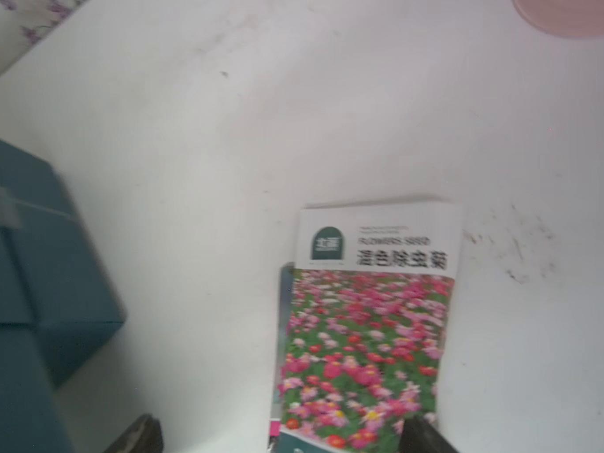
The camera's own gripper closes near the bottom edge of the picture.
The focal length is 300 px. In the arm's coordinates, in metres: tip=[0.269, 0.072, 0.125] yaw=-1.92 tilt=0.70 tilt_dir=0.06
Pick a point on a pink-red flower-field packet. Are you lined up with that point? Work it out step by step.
Pink-red flower-field packet: pixel (367, 343)
Spot straight below the gripper: (326, 374)
Error right in the picture ~ 0.027 m
Error up in the picture ~ 0.019 m
Picture right, in the arm's axes = (cos(yaw), sin(yaw)) = (cos(-1.92), sin(-1.92)) = (-0.342, -0.940)
Picture up, in the arm's axes = (-sin(yaw), cos(yaw)) = (0.940, -0.342)
Move = error right * picture right + error up * picture up = 0.027 * (-0.342, -0.940) + 0.019 * (0.940, -0.342) = (0.009, -0.032) m
Goal = tip + move = (0.269, 0.072) + (0.009, -0.032) = (0.278, 0.040) m
Length of the move = sqrt(0.009**2 + (-0.032)**2) = 0.033 m
Lined up (within 0.02 m)? 0.033 >= 0.02, so no
